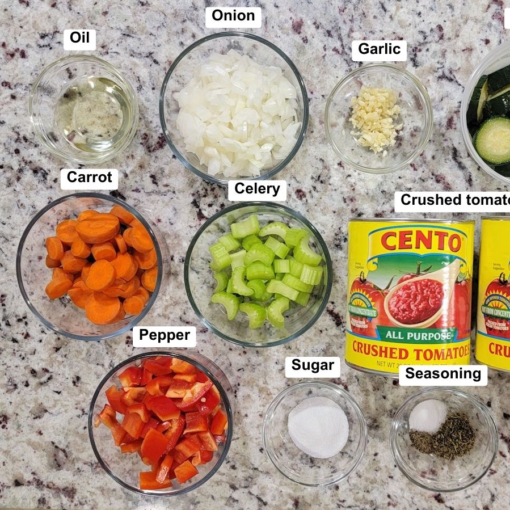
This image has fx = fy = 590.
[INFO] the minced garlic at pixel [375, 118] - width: 0.04 meters
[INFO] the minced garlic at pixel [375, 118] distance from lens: 0.50 meters
